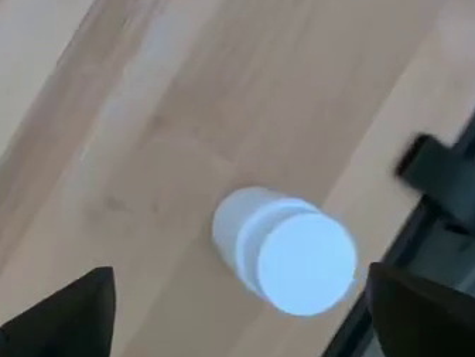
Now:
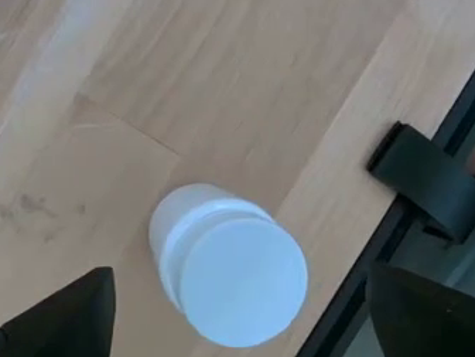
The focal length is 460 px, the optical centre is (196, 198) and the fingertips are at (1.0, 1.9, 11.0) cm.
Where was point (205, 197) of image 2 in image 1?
[264, 198]
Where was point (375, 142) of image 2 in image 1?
[403, 151]
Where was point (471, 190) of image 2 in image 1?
out of view
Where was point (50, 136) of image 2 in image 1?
[129, 151]
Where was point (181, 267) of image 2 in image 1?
[258, 252]
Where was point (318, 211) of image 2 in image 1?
[356, 209]
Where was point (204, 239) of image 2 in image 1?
[279, 229]
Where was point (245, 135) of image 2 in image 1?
[292, 144]
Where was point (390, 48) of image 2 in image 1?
[417, 69]
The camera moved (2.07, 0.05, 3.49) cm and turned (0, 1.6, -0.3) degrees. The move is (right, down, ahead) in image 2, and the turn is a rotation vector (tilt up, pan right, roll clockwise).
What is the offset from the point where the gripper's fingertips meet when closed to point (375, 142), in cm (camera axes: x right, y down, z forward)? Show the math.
Same point in image 1: (403, 151)
Lens distortion: small
Without the rotation = (403, 151) rotated by (0, -1.6, 0.3) degrees = (388, 153)
Parallax in x = 388 - 375 = 13 px
Pixels from centre = 388 - 196 = 192 px
Depth = (focal length · move right - pixels from centre · move ahead) / parallax = (460 · 2.07 - 192 · 3.49) / 13 = (952.2 - 670.08) / 13 = 282.12 / 13 = 21.7 cm
Right of the camera = (x - centre x) · depth / focal length = (375 - 196) · 21.7 / 460 = 8.4 cm
Down from the camera = (y - centre y) · depth / focal length = (142 - 198) · 21.7 / 460 = -2.6 cm
From the fingertips = (right, down, depth) - fingertips = (8.4, -2.6, 21.7) - (1.0, 1.9, 11.0) = (7.4, -4.5, 10.7) cm
Between the fingers? no
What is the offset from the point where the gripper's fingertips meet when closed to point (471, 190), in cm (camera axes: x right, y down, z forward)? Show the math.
Same point in image 1: out of view, so can't triangulate
Estimated depth ≈ 20.9 cm
Right of the camera ≈ 12.7 cm
Down from the camera ≈ -0.4 cm
From the fingertips = (right, down, depth) - fingertips = (12.7, -0.4, 20.9) - (1.0, 1.9, 11.0) = (11.7, -2.3, 9.9) cm
Between the fingers? no
